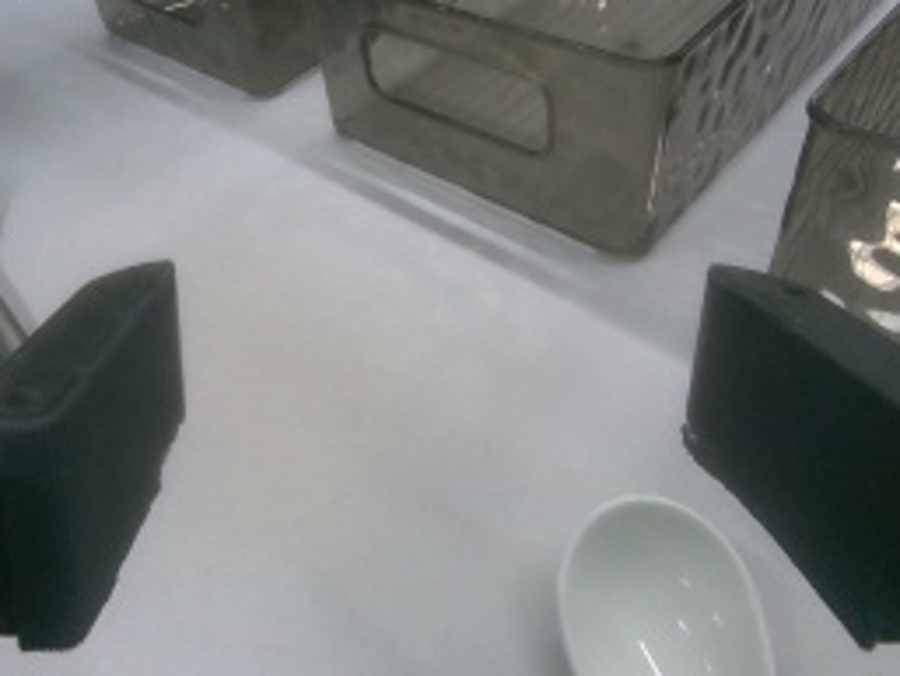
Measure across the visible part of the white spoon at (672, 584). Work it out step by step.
Physical size ≈ 4.2 cm
Opposite edges: (558, 584), (754, 584)
Size in the image = 754 − 558 = 196 px
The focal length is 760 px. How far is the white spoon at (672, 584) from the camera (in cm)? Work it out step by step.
Depth = focal length × physical size / size in the image = 760 × 4.2 / 196 = 16.3 cm
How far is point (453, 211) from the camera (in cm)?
29.2
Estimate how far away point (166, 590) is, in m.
0.197
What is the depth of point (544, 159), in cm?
25.6
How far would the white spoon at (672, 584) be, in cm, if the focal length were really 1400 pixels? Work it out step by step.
Depth = focal length × physical size / size in the image = 1400 × 4.2 / 196 = 30.0 cm
